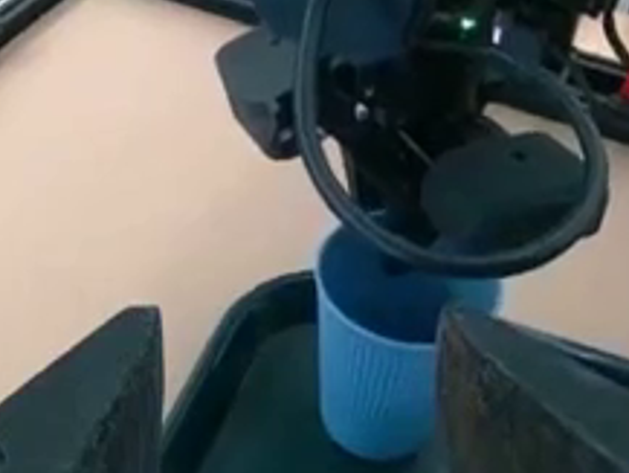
Relative to the camera, pixel (244, 175) sits at a depth of 675 millimeters.
Of the blue cup at (378, 358) and pixel (500, 335), the shallower in depth is pixel (500, 335).
Looking at pixel (233, 4) and pixel (163, 213), the one further back is pixel (233, 4).
Pixel (134, 1) appears at a camera distance of 810 millimeters.
From the viewpoint of this photo, pixel (65, 367) is 87 millimeters away.
The straight-line distance between pixel (502, 239) and the blue cup at (378, 358) is 126 millimeters.
Pixel (502, 239) has a depth from the camera of 338 millimeters.
The straight-line distance between pixel (65, 367) and pixel (500, 335) is 44 millimeters.
